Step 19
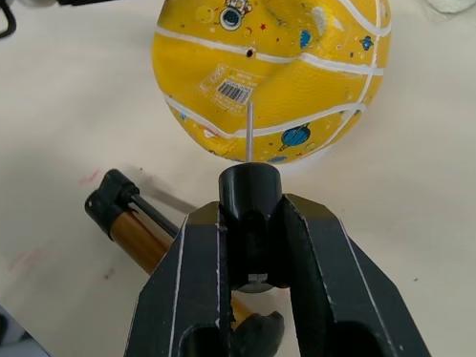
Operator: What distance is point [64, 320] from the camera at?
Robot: Approximately 27.7 centimetres.
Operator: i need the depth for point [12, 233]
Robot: 33.1 centimetres, roughly.
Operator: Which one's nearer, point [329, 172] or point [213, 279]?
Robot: Point [213, 279], by the look of it.
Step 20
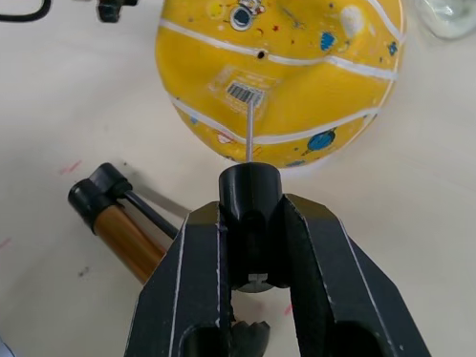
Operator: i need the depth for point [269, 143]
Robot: Close to 23.1 centimetres.
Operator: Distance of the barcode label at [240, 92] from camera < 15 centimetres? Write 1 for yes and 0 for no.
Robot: 0
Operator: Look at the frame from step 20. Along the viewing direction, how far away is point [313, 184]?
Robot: Somewhere near 30.4 centimetres.
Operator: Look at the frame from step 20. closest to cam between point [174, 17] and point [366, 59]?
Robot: I'd say point [366, 59].
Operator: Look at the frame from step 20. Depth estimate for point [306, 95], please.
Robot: About 21.9 centimetres.
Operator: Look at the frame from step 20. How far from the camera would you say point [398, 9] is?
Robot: 22.4 centimetres from the camera.
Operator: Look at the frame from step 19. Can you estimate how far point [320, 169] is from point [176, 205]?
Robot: Roughly 12.2 centimetres in a straight line.
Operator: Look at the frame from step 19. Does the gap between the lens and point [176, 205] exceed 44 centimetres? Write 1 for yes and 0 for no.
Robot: 0
